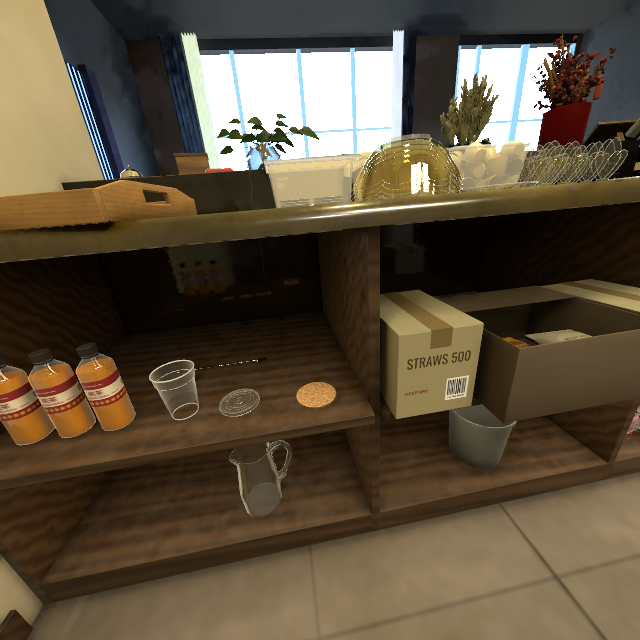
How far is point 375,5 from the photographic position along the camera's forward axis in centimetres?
559.5

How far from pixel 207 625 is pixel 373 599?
0.401 m

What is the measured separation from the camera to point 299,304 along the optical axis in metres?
1.234

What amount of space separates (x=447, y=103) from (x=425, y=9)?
209.0 cm

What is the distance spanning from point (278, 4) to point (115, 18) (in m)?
3.249

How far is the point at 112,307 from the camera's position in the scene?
3.585 feet

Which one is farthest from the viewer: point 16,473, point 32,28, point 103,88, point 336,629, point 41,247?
point 103,88

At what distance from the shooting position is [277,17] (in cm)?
569.1

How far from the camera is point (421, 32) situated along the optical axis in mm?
6605

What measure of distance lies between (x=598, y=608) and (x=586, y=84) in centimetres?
180.7

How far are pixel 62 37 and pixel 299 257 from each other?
6204mm

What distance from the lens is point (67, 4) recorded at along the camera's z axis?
13.944ft

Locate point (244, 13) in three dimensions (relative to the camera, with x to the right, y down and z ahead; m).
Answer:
(-1.545, -6.274, 5.501)

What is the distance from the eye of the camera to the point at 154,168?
664.7cm

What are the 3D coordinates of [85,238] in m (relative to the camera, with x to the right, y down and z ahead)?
(-0.341, -0.118, 0.390)

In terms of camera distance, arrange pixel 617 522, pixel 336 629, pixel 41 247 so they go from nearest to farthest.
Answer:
pixel 41 247 < pixel 336 629 < pixel 617 522

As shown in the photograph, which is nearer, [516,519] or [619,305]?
[619,305]

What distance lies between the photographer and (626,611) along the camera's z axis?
60.5 cm

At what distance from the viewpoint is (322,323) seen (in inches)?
43.61

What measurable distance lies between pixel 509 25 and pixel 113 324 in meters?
10.688

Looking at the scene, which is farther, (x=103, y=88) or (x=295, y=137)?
(x=295, y=137)

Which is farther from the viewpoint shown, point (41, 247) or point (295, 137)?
point (295, 137)

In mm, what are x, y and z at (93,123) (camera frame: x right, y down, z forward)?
(-3755, -3257, 4455)
